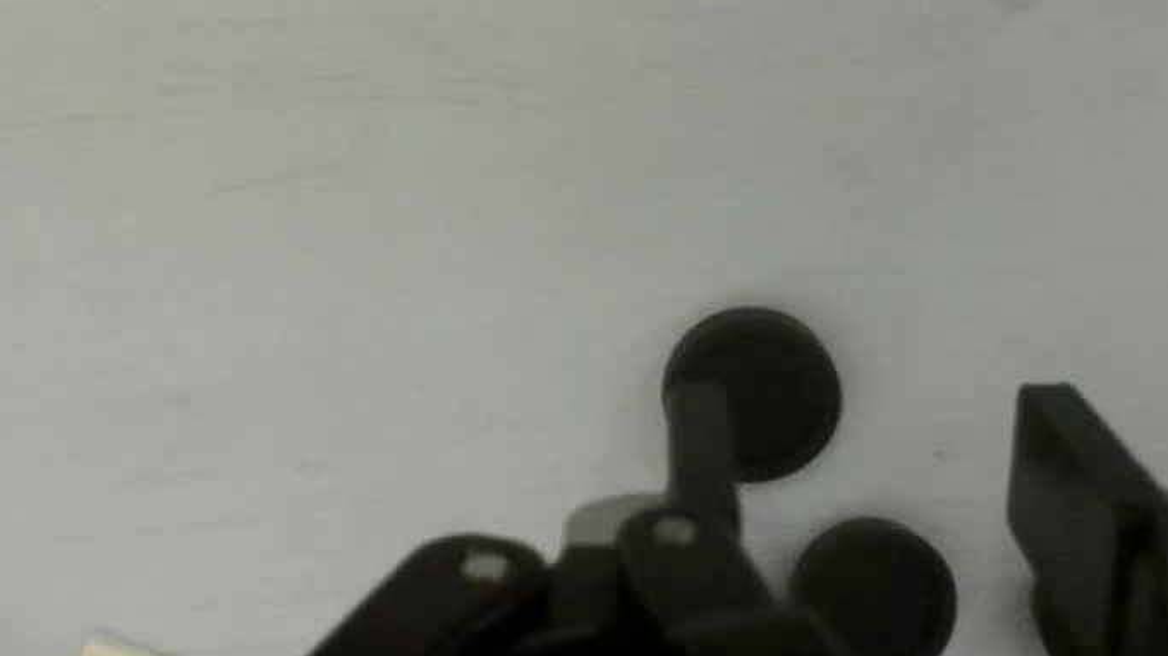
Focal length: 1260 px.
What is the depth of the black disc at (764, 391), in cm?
22.3
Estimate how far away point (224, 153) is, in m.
0.21
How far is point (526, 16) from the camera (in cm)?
20.6
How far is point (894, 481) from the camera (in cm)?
23.3
